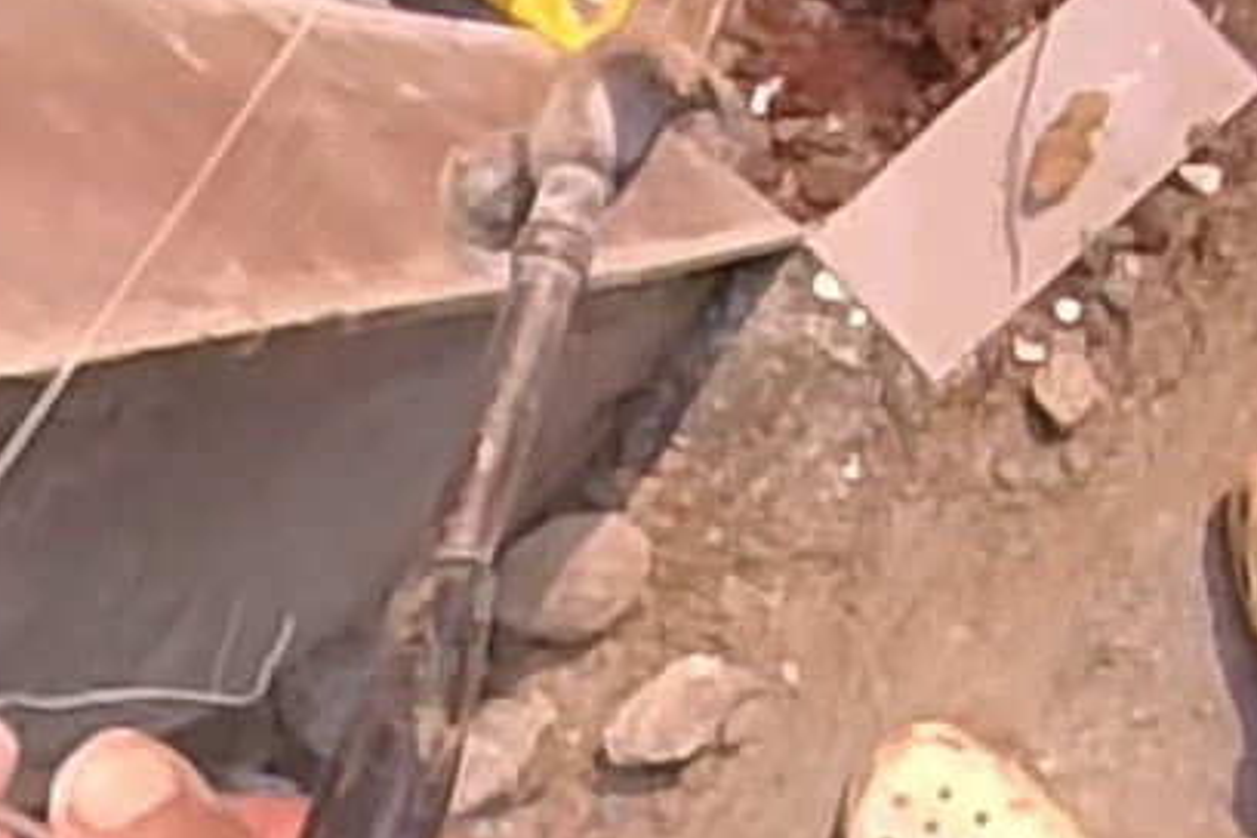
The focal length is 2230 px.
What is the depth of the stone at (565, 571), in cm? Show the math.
Edges: (498, 579), (649, 579)
Real span ≈ 7.8 cm
Apparent span = 649 - 498 = 151 px
Distance from the camera = focal length * real span / apparent span = 2230 * 7.8 / 151 = 115.2 cm
